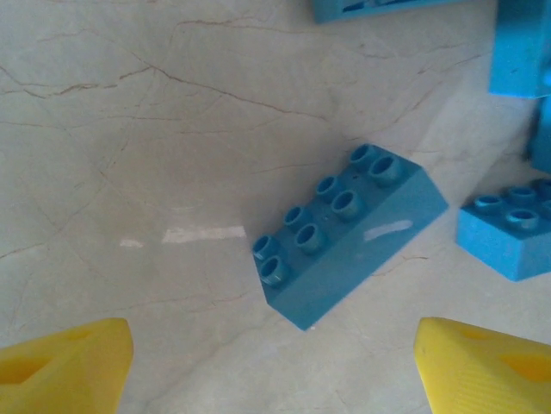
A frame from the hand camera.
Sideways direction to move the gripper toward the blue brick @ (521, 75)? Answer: right
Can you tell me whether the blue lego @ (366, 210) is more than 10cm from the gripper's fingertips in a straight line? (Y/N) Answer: N
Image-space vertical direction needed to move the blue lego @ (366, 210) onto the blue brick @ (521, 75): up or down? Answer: up
